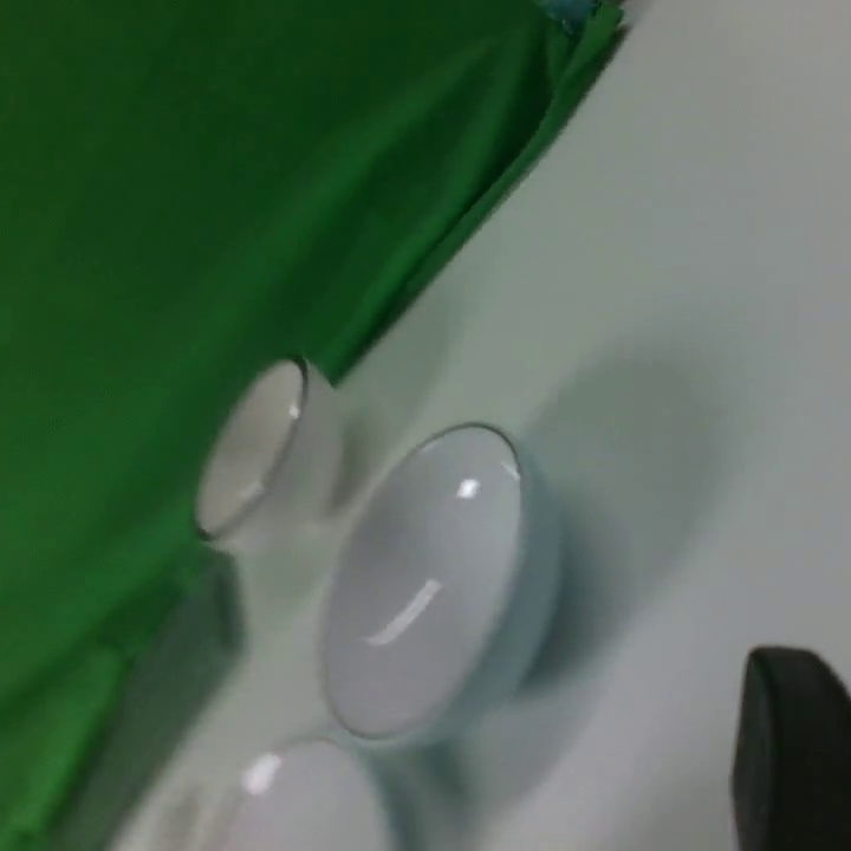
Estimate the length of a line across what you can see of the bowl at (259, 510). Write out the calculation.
Real span ≈ 11.0 cm
Opposite edges: (251, 549), (298, 359)
Span in the image = √((298 − 251)² + (549 − 359)²) = 196 px
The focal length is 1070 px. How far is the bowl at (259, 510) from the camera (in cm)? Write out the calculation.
Depth = focal length × real span ÷ span in the image = 1070 × 11.0 ÷ 196 = 60.1 cm
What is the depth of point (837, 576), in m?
0.306
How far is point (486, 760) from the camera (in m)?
0.394
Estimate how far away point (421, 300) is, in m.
0.657
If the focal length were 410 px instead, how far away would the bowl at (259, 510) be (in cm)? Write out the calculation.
Depth = focal length × real span ÷ span in the image = 410 × 11.0 ÷ 196 = 23.0 cm
